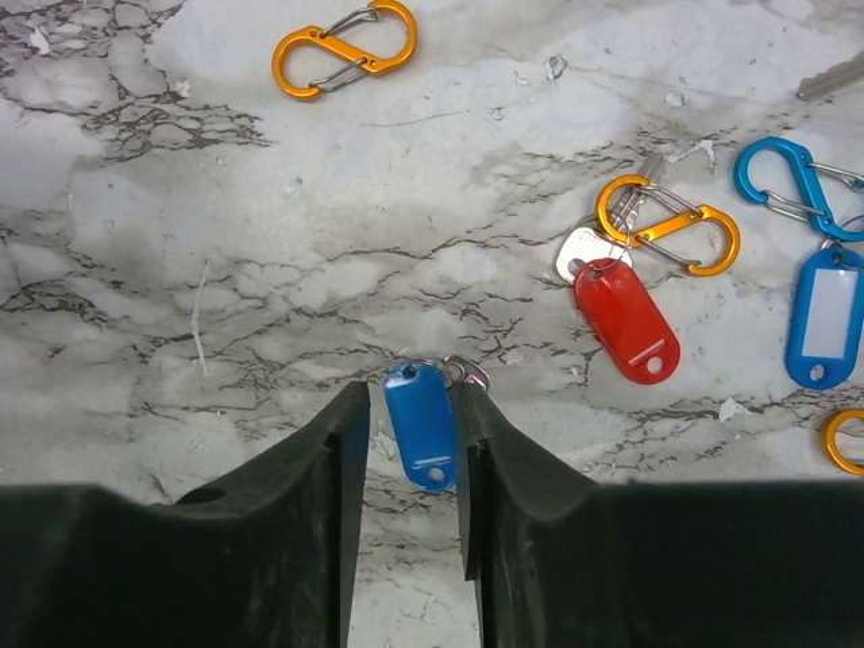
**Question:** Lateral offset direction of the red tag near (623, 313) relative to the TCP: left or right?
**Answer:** Right

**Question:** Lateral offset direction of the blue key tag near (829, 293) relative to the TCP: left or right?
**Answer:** Right

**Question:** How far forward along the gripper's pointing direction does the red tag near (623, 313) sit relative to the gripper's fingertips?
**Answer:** 3.6 centimetres

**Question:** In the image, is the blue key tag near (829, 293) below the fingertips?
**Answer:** No

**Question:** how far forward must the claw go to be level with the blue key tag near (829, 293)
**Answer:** 3.8 centimetres

